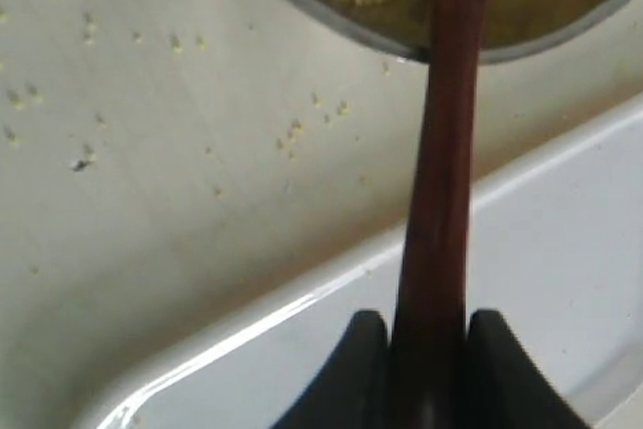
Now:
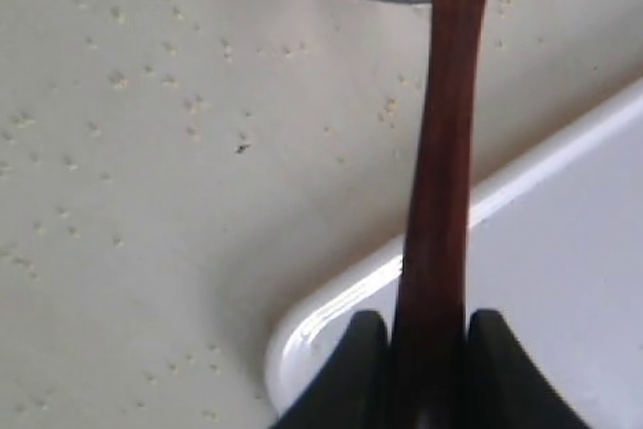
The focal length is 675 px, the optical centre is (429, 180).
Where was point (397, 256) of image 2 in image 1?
[268, 313]
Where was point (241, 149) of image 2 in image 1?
[80, 165]
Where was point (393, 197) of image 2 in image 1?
[274, 239]
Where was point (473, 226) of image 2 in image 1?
[360, 276]
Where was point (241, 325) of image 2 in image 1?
[37, 392]
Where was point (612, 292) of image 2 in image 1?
hidden
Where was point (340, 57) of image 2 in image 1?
[245, 62]
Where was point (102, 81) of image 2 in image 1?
out of view
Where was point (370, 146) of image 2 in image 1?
[259, 177]
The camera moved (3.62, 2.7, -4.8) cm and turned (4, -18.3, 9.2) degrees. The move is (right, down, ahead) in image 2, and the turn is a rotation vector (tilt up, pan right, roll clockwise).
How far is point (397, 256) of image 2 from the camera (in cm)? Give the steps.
Match in image 1: (268, 313)
Lens distortion: small
Corrected for the turn = (268, 313) rotated by (-4, 18.3, -9.2) degrees = (512, 367)
Parallax in x = 512 - 397 = 115 px
Pixels from centre = 512 - 429 = 83 px
Depth = (focal length · move right - pixels from centre · move ahead) / parallax = (675 · 3.62 - 83 · (-4.8)) / 115 = (2443.5 - (-398.4)) / 115 = 2841.9 / 115 = 24.7 cm
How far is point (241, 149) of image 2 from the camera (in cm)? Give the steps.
Match in image 1: (80, 165)
Lens distortion: small
Corrected for the turn = (80, 165) rotated by (-4, 18.3, -9.2) degrees = (326, 246)
Parallax in y = 246 - 149 = 97 px
Pixels from centre = 246 - 180 = 66 px
Depth = (focal length · move down - pixels from centre · move ahead) / parallax = (675 · 2.7 - 66 · (-4.8)) / 97 = (1822.5 - (-316.8)) / 97 = 2139.3 / 97 = 22.1 cm
